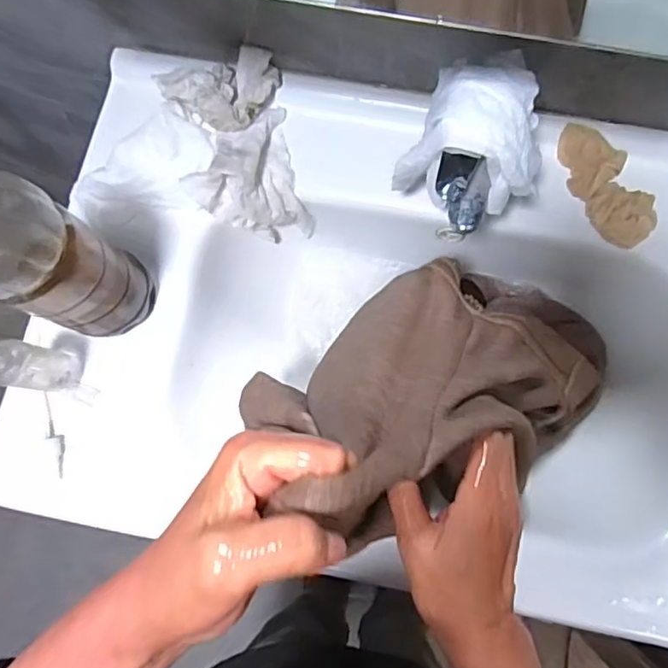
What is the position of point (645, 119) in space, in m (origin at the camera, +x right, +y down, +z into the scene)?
(0.306, -0.211, 0.537)

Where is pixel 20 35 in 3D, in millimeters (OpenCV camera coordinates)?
(-348, -333, 653)

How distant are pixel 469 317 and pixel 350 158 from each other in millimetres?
276

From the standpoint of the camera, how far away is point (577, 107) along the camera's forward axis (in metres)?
0.546

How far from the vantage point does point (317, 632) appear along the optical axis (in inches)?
39.82

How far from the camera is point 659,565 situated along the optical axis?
52.8cm

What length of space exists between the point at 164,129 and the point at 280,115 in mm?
121

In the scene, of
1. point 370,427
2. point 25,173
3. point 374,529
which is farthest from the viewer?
point 25,173

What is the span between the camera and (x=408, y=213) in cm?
67.6

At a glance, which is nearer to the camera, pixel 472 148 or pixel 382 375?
pixel 382 375

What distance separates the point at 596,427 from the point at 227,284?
41.7 cm

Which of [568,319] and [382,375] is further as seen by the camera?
[568,319]

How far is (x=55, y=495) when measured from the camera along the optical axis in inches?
22.75

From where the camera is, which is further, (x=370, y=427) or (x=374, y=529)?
(x=374, y=529)

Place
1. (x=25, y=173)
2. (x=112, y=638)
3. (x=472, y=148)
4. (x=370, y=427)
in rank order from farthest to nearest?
(x=25, y=173) → (x=472, y=148) → (x=370, y=427) → (x=112, y=638)

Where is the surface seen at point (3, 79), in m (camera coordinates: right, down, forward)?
(-0.440, -0.342, 0.793)

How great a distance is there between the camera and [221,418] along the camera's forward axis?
2.129 feet

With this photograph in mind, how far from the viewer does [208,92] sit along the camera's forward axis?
59.9cm

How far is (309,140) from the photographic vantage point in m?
0.643

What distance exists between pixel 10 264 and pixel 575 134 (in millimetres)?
510

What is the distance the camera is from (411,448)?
30.1 cm

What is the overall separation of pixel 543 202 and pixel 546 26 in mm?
168

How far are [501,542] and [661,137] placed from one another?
0.534m
